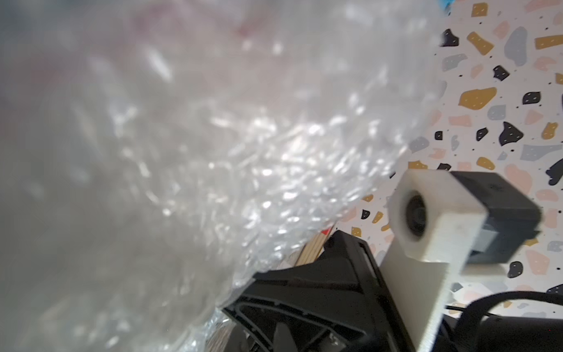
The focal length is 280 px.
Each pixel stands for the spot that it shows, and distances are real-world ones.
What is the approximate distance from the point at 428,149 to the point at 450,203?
595 mm

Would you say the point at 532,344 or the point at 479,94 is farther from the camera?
the point at 479,94

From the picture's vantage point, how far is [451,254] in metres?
0.114

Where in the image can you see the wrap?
(214,139)

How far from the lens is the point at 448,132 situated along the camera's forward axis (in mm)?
620

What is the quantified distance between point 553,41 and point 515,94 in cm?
9.5

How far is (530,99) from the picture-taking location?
559mm

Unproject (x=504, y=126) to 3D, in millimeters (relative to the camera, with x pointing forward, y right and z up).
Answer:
(582, 442, 92)

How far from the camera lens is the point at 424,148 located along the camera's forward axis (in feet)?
2.109

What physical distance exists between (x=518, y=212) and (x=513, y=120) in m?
0.604

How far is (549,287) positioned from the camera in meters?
0.601

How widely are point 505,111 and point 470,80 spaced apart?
0.286 feet

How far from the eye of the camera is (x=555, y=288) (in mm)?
597

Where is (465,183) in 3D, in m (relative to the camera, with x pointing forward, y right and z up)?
(0.122, 0.077, -0.003)

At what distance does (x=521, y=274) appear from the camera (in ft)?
2.016

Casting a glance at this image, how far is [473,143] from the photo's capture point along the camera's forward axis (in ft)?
1.989

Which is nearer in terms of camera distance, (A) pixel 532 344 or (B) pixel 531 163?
(A) pixel 532 344
